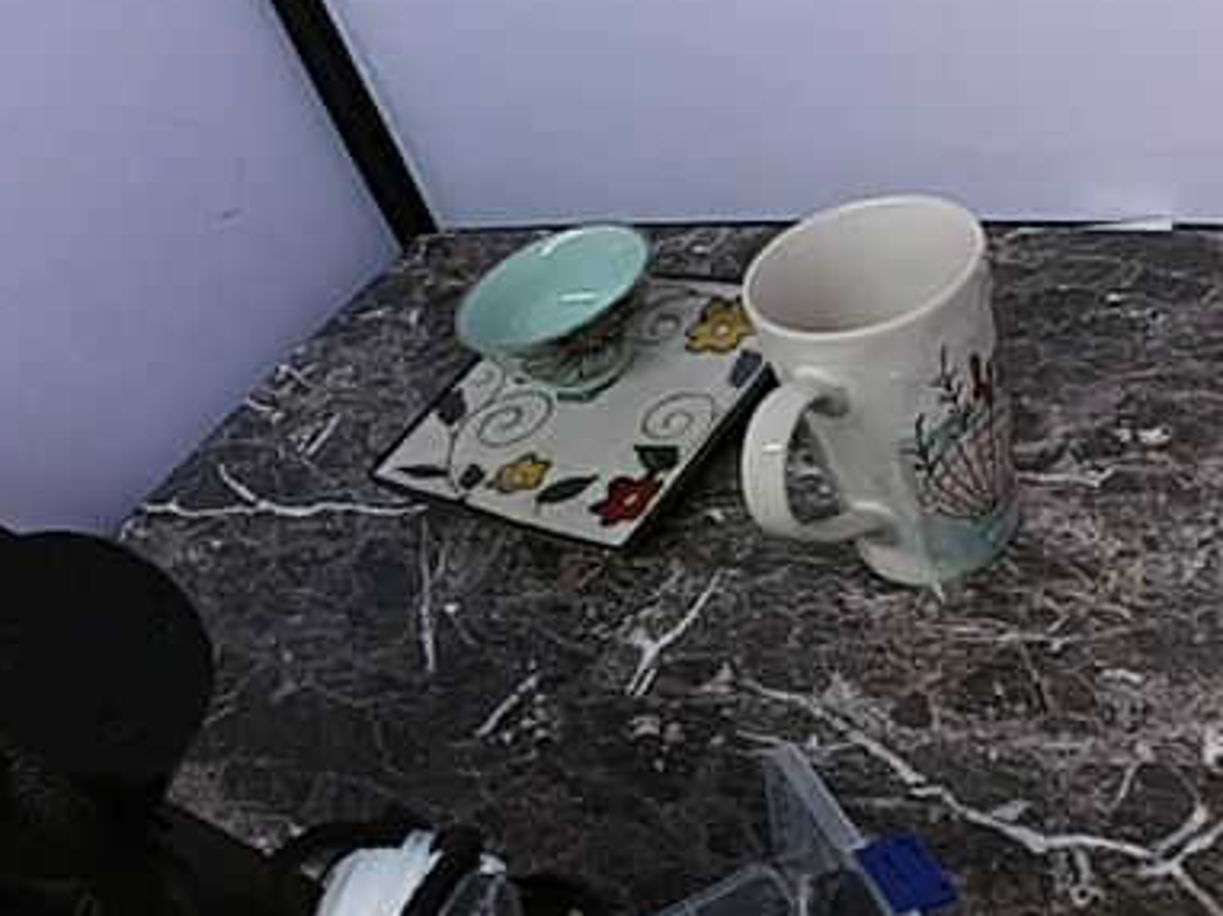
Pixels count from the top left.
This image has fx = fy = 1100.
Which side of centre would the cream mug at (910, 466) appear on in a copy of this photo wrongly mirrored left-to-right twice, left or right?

right

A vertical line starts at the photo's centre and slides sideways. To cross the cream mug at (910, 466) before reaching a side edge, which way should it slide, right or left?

right

